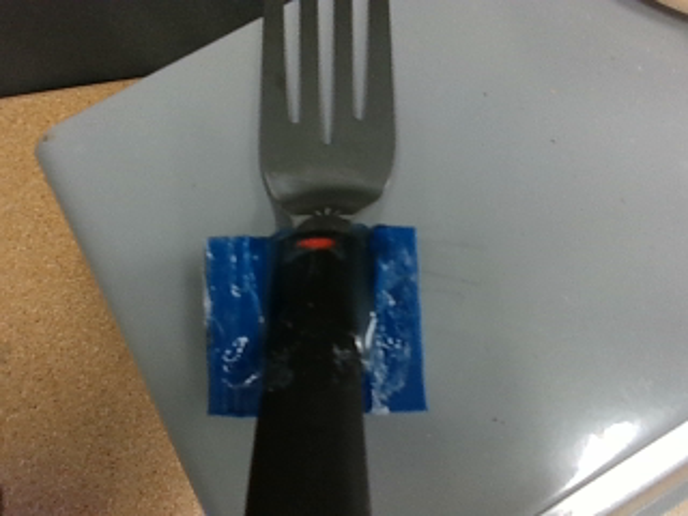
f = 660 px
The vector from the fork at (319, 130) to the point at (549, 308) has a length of 8.8 cm.
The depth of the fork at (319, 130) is 20.5 cm.
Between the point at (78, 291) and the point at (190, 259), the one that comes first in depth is the point at (190, 259).
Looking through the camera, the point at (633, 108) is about 20.5 cm away.
